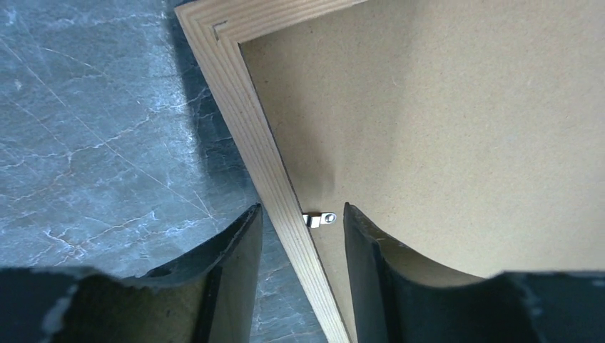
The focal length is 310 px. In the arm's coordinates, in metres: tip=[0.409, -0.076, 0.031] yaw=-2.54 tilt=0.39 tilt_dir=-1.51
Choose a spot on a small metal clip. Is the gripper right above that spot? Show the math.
Small metal clip: at (316, 219)
Where the gripper would land: (300, 201)
Offset right in the picture ≈ 0.010 m
Offset up in the picture ≈ -0.019 m
Picture right, in the arm's axes = (cos(yaw), sin(yaw)) = (cos(-2.54), sin(-2.54)) = (-0.824, -0.566)
Picture up, in the arm's axes = (-sin(yaw), cos(yaw)) = (0.566, -0.824)
Move = offset right × picture right + offset up × picture up = 0.010 × (-0.824, -0.566) + (-0.019) × (0.566, -0.824) = (-0.019, 0.010) m
Target = tip + move = (0.409, -0.076) + (-0.019, 0.010) = (0.390, -0.066) m
Length of the move = √((-0.019)² + 0.010²) = 0.021 m
Lined up (within 0.02 m)? 0.021 ≥ 0.02, so no
